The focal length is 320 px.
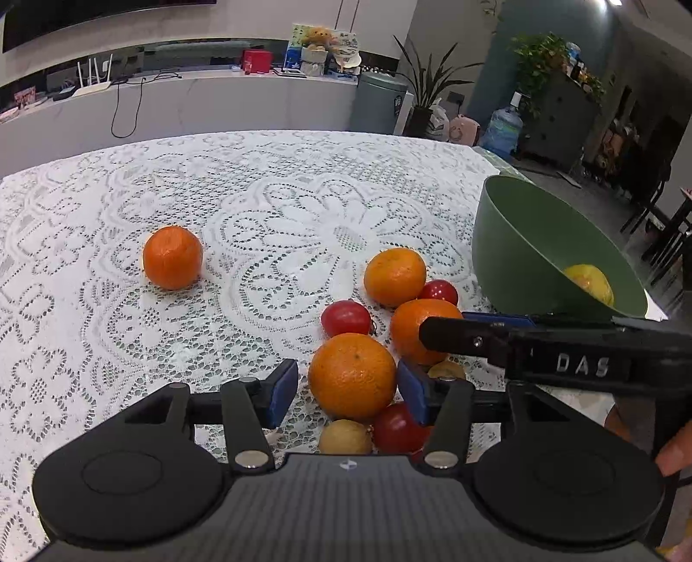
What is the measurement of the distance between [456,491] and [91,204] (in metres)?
0.37

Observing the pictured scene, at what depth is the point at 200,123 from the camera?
51.41 inches

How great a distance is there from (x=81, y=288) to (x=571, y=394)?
39.9cm

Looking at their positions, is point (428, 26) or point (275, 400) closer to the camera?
point (275, 400)

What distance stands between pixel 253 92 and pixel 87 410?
1600mm

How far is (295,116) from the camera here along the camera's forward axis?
4.953 ft

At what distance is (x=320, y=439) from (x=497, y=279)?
174mm

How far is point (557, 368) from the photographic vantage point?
3.76 inches

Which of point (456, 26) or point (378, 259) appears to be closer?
point (378, 259)

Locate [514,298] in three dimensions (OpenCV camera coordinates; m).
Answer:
(0.126, 0.008, 0.221)

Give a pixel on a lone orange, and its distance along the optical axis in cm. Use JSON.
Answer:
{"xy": [172, 256], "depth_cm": 18.5}

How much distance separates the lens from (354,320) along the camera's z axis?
195mm

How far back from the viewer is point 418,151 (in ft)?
1.70

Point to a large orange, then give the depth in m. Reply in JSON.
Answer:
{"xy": [353, 375], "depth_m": 0.151}

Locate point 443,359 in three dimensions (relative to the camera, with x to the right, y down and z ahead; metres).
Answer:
(0.059, 0.043, 0.190)

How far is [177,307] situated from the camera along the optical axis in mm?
196

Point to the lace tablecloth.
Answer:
(260, 208)

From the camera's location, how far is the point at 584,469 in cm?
4.6

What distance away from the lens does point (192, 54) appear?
4.039ft

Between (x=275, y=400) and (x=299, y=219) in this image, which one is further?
(x=299, y=219)
